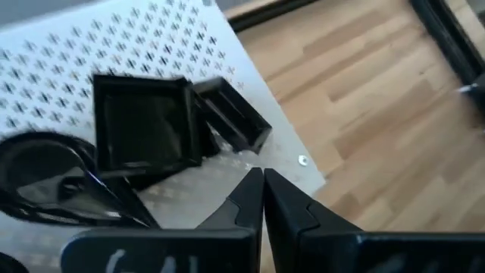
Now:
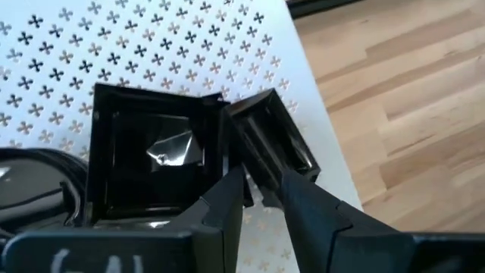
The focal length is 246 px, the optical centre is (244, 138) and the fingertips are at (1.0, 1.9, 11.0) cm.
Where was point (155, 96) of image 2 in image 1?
[139, 82]
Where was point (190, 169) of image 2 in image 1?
[176, 132]
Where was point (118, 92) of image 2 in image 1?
[111, 81]
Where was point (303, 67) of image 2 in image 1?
[245, 57]
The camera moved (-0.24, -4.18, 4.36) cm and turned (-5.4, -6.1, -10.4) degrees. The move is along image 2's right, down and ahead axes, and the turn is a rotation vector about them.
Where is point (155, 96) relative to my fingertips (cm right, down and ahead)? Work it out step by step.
Match in image 1: (139, 82)
Lens distortion: small
Corrected for the turn = (139, 82) rotated by (5.4, 6.1, 10.4) degrees = (180, 44)
Shift in y = 44 - 96 = -52 px
Pixels from centre = 44 - 138 = -94 px
Depth = (focal length * move down - pixels from centre * move ahead) / shift = (246 * (-4.18) - (-94) * 4.36) / (-52) = (-1028.28 - (-409.84)) / (-52) = -618.44 / (-52) = 11.9 cm
Right of the camera = (x - centre x) * depth / focal length = (155 - 244) * 11.9 / 246 = -4.3 cm
Down from the camera = (y - centre y) * depth / focal length = (96 - 138) * 11.9 / 246 = -2.0 cm
From the fingertips = (right, down, depth) - fingertips = (-4.3, -2.0, 11.9) - (1.0, 1.9, 11.0) = (-5.3, -3.9, 0.9) cm
Between the fingers? no
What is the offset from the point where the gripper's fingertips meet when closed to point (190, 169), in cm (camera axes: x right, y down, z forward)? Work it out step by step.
Match in image 1: (176, 132)
Lens distortion: small
Corrected for the turn = (176, 132) rotated by (5.4, 6.1, 10.4) degrees = (207, 99)
Shift in y = 99 - 169 = -70 px
Pixels from centre = 99 - 138 = -39 px
Depth = (focal length * move down - pixels from centre * move ahead) / shift = (246 * (-4.18) - (-39) * 4.36) / (-70) = (-1028.28 - (-170.04)) / (-70) = -858.24 / (-70) = 12.3 cm
Right of the camera = (x - centre x) * depth / focal length = (190 - 244) * 12.3 / 246 = -2.7 cm
Down from the camera = (y - centre y) * depth / focal length = (169 - 138) * 12.3 / 246 = 1.6 cm
From the fingertips = (right, down, depth) - fingertips = (-2.7, 1.6, 12.3) - (1.0, 1.9, 11.0) = (-3.7, -0.3, 1.3) cm
Between the fingers? maybe
